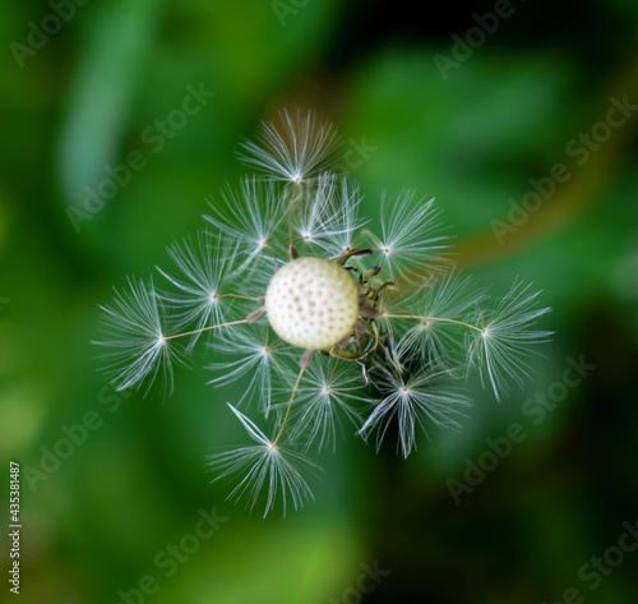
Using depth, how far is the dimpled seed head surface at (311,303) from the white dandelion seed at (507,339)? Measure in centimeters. 2.3
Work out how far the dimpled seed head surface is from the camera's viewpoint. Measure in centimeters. 8.4
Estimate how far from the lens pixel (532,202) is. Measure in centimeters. 11.1
